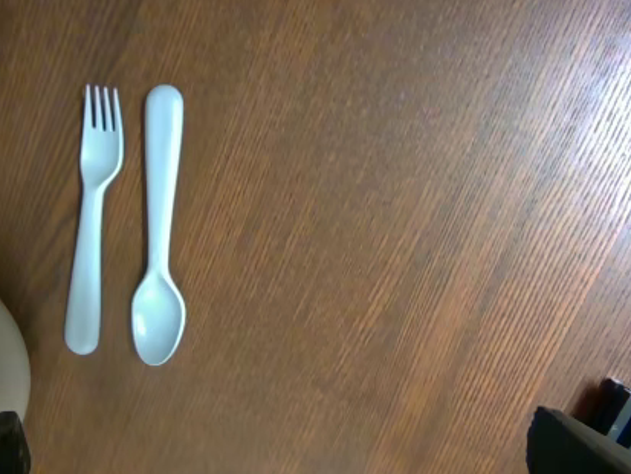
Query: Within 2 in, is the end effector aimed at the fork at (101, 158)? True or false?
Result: false
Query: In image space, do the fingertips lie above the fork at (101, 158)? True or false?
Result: false
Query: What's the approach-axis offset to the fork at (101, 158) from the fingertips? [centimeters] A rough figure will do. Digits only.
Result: 22
